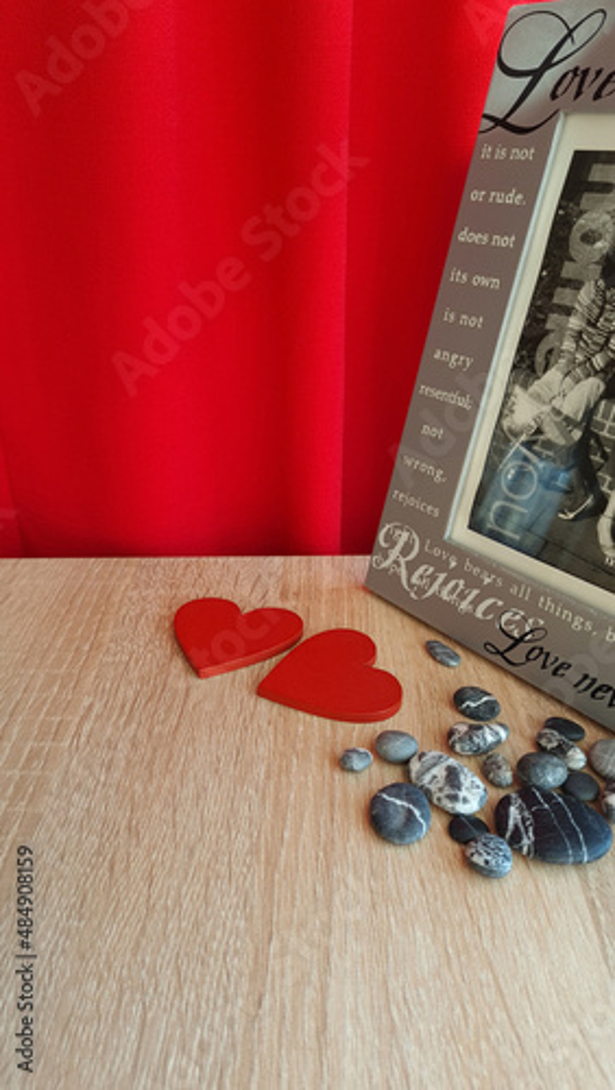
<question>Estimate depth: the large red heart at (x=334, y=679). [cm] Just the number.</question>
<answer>49.3</answer>
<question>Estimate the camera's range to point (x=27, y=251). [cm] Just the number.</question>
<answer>55.2</answer>
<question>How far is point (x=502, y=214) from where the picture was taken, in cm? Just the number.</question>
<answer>48.8</answer>
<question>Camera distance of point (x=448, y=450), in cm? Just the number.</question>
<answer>51.6</answer>
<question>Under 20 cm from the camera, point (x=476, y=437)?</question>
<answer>No.</answer>
